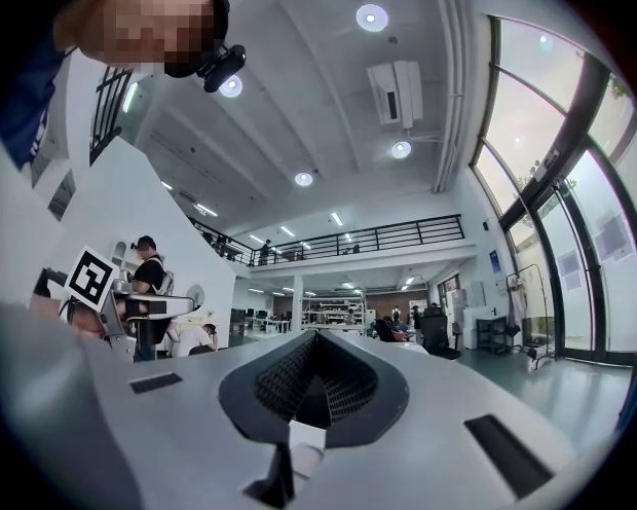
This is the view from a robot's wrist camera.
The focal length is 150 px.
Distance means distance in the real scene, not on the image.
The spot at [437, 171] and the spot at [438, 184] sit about 0.8 m from each other.
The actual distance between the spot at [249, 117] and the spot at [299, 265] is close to 4.9 m.
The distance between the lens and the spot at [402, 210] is 4.4 m.
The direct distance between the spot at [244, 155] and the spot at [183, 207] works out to 5.1 m.
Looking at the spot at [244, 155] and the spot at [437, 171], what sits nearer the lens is the spot at [437, 171].
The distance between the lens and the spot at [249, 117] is 3.4 m.
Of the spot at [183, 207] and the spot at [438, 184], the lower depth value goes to the spot at [438, 184].
